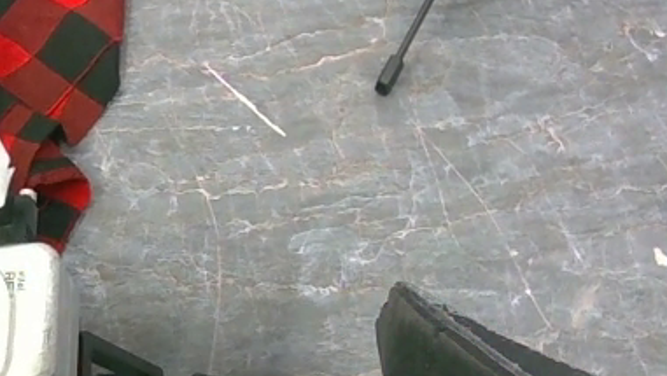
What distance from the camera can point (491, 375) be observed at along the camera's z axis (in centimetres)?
10.3

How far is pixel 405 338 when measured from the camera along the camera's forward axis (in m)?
0.138

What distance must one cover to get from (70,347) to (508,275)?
0.856 feet

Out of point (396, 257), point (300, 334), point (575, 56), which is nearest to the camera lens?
point (300, 334)

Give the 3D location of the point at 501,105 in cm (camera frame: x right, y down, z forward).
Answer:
(9.1, -4.6, 45.8)

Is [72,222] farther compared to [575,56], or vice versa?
[575,56]

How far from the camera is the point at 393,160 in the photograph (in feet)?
1.418

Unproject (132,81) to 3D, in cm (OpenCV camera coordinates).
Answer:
(-11.9, -6.4, 43.8)

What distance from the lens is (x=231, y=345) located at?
0.369m

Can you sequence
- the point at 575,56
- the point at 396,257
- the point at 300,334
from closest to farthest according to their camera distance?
the point at 300,334 → the point at 396,257 → the point at 575,56

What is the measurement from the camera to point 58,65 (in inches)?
16.93

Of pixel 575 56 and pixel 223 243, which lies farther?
pixel 575 56

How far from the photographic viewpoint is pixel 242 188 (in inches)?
16.25

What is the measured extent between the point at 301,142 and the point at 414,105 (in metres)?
0.069

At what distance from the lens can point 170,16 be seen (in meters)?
0.466

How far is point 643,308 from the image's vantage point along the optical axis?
0.407 m

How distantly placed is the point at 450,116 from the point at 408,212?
0.068m

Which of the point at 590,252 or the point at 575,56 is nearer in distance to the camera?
the point at 590,252

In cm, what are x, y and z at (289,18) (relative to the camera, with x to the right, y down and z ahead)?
(-2.9, -10.4, 47.4)

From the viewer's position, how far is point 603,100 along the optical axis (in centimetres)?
46.8

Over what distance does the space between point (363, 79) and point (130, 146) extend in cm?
14.1

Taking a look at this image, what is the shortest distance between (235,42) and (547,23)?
18.6 centimetres

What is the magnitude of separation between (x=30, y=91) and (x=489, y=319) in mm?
280
